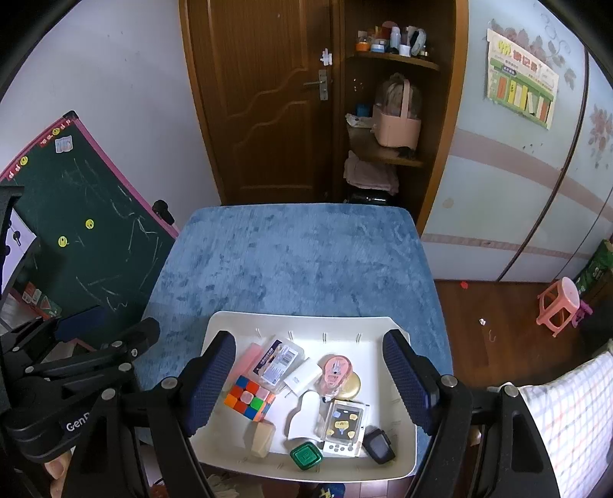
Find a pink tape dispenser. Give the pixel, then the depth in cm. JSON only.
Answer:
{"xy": [335, 374], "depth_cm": 33.8}

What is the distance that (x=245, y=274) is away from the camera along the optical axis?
509 mm

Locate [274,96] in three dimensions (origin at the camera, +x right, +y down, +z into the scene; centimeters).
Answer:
(-19.4, -97.8, 105.6)

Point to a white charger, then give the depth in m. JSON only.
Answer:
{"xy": [301, 377], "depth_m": 0.319}

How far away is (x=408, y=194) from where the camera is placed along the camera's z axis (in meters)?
0.985

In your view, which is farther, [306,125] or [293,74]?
[306,125]

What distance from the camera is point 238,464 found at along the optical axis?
0.783 ft

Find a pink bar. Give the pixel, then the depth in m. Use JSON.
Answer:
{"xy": [245, 360], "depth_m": 0.366}

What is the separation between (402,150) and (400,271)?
2.035 feet

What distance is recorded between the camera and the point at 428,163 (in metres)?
0.743

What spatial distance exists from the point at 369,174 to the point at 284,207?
0.669 metres

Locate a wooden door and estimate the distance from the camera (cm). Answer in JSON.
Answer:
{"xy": [268, 107], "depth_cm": 111.2}

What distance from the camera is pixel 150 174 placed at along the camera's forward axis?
86.5 centimetres

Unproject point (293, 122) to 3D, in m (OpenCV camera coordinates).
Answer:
(-0.094, -0.867, 1.185)

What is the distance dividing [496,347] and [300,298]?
1229mm

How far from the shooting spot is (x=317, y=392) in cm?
34.8

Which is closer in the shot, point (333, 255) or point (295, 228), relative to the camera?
point (333, 255)

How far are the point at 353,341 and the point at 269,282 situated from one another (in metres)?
0.210

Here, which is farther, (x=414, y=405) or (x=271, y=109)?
(x=271, y=109)

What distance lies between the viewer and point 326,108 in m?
1.096

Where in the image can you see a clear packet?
(278, 360)

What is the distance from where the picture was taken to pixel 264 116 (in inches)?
45.68

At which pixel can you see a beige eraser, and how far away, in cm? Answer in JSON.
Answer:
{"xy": [263, 439], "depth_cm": 27.4}
